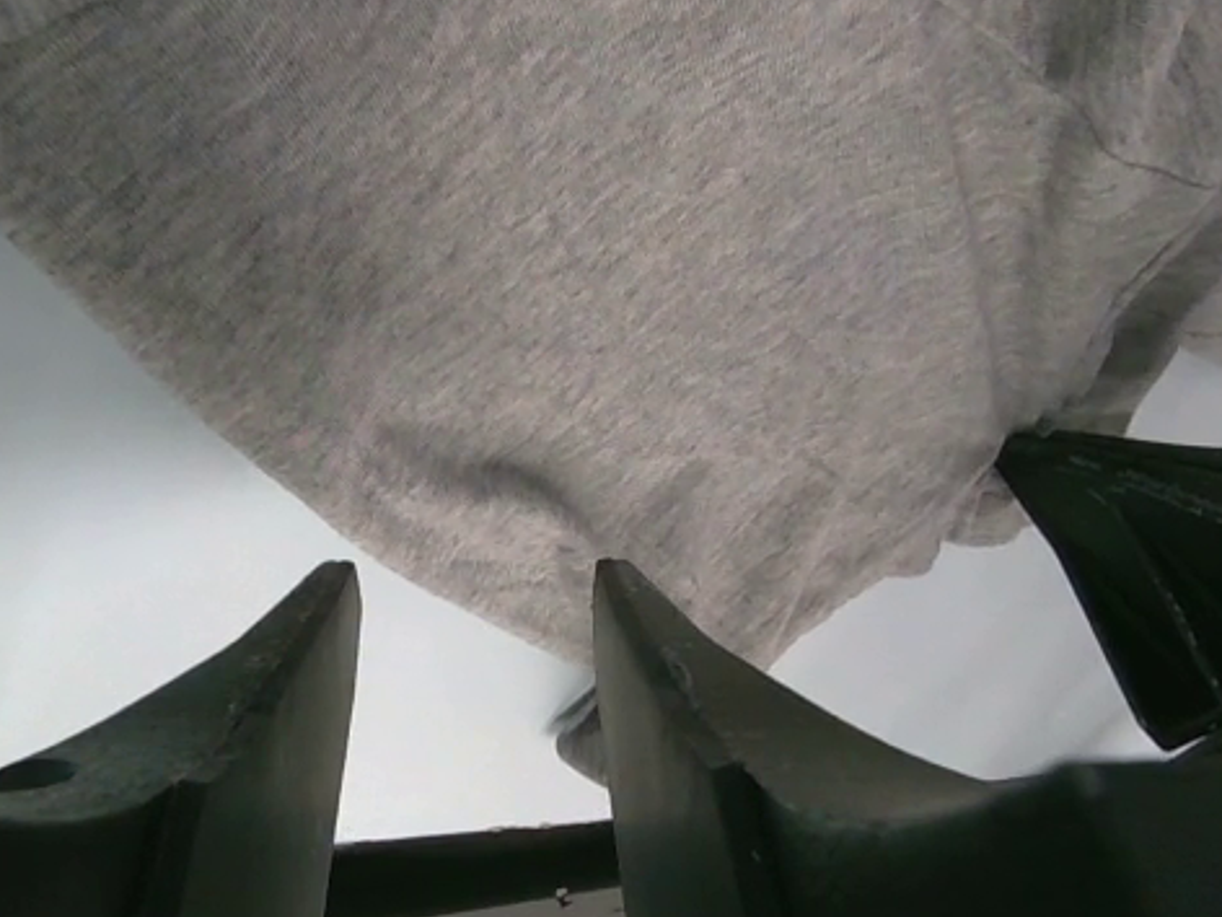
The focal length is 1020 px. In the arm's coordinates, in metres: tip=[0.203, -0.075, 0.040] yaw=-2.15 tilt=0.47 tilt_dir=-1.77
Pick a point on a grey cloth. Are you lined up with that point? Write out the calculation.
Grey cloth: pixel (648, 198)
Spot straight below the gripper: (389, 457)
Error right in the image ≈ 0.048 m
Error up in the image ≈ 0.036 m
Image right, in the arm's axes = (cos(yaw), sin(yaw)) = (cos(-2.15), sin(-2.15)) = (-0.547, -0.837)
Image up, in the arm's axes = (-sin(yaw), cos(yaw)) = (0.837, -0.547)
Move = error right × image right + error up × image up = 0.048 × (-0.547, -0.837) + 0.036 × (0.837, -0.547) = (0.004, -0.060) m
Goal = tip + move = (0.203, -0.075) + (0.004, -0.060) = (0.207, -0.135) m
Distance to move = √(0.004² + (-0.060)²) = 0.060 m
Lined up (within 0.02 m)? 0.060 ≥ 0.02, so no
